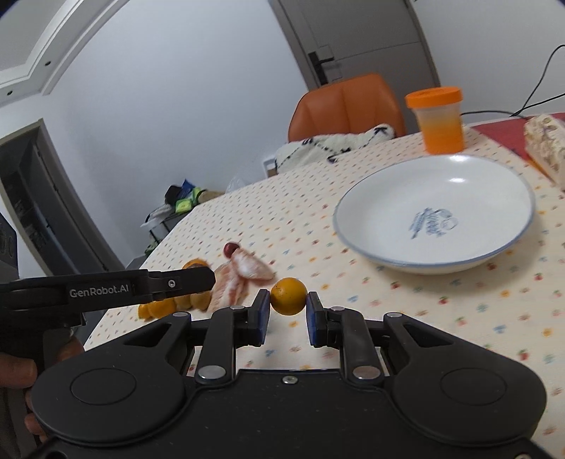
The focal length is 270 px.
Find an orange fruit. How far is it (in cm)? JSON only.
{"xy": [289, 292], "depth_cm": 13.4}
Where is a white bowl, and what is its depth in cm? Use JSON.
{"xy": [442, 214], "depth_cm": 24.6}
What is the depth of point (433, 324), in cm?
15.9
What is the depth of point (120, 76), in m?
1.526
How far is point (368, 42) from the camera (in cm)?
129.2
